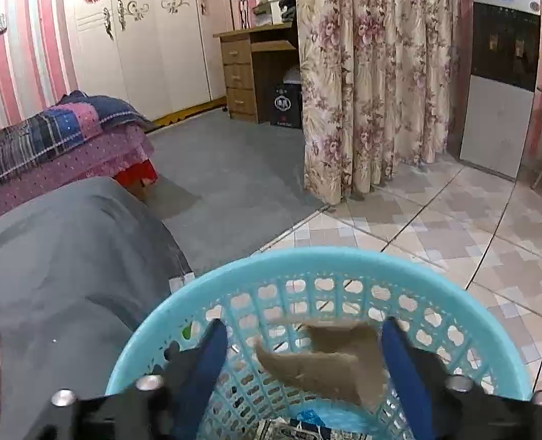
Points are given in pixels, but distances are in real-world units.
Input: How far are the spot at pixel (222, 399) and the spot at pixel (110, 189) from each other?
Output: 13.1 inches
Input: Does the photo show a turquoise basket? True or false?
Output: true
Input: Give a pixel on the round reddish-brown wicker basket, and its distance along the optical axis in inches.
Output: I can't find the round reddish-brown wicker basket in this picture.
